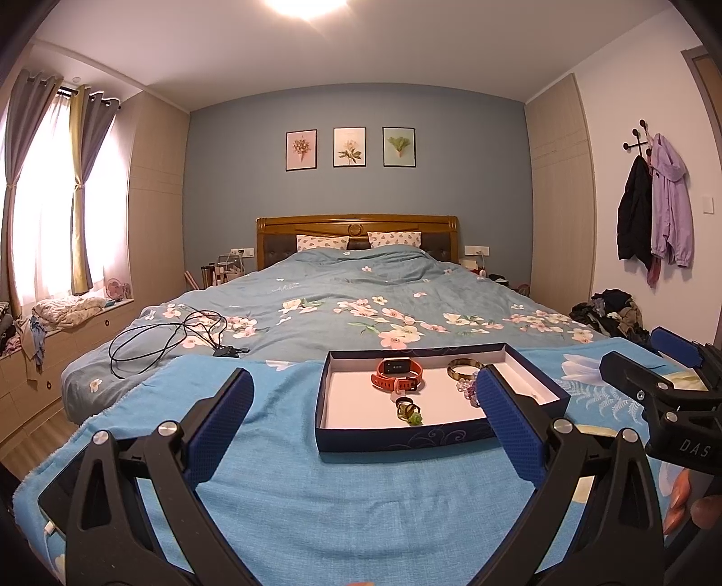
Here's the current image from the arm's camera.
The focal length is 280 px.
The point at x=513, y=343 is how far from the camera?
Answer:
27 in.
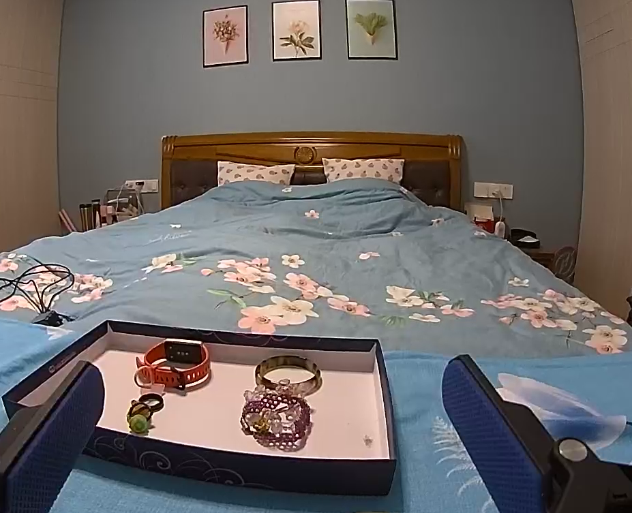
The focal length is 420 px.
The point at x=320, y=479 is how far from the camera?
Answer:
9 in.
